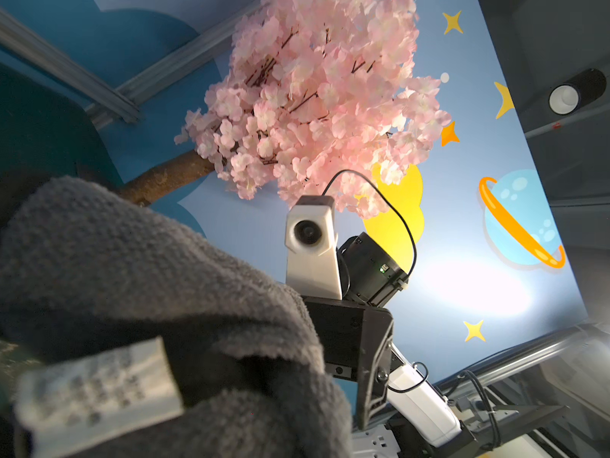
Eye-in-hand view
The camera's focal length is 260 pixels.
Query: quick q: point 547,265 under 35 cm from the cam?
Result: no
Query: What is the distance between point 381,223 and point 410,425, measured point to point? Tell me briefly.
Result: That's roughly 40.6 cm.
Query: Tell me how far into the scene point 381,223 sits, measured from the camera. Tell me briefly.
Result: Looks like 67.3 cm.
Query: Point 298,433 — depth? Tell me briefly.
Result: Estimated at 6.1 cm.
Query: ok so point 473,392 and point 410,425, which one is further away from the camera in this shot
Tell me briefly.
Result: The more distant is point 473,392.
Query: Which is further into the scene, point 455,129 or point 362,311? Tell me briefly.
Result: point 455,129
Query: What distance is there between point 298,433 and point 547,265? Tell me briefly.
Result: Best guess: 88.7 cm.
